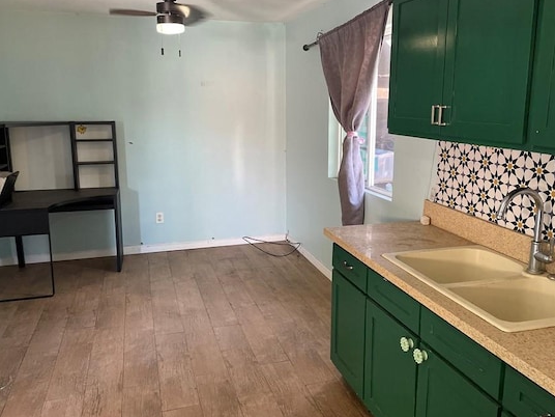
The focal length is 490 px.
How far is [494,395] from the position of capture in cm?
145

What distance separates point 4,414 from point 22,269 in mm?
2359

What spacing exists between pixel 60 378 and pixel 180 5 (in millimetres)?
2913

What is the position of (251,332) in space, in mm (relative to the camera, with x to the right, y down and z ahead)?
(-178, 845, 3357)

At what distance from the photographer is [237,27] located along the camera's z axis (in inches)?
193

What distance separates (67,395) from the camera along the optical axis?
2.69 meters

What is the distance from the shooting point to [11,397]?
267 cm

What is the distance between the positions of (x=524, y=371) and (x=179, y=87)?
4239mm

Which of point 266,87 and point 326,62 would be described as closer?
point 326,62

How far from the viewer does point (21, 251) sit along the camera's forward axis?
4.61 metres

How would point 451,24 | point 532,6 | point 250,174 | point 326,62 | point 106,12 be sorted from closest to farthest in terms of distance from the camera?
point 532,6, point 451,24, point 326,62, point 106,12, point 250,174

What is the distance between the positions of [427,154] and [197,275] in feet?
8.20

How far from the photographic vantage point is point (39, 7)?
13.9 ft

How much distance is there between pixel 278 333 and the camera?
3.33 m

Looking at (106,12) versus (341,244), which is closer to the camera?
(341,244)

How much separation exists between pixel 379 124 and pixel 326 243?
1.24 m

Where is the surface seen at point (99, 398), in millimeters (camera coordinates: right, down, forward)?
(-941, 1008, 2652)

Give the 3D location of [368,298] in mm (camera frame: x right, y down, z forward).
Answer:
(422, 416, 2256)

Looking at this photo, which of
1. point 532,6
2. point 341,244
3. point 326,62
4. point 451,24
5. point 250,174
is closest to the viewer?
point 532,6

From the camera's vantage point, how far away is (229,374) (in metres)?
2.85

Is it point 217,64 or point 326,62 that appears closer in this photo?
point 326,62

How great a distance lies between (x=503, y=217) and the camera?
2.17 m

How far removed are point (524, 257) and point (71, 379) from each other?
248 cm
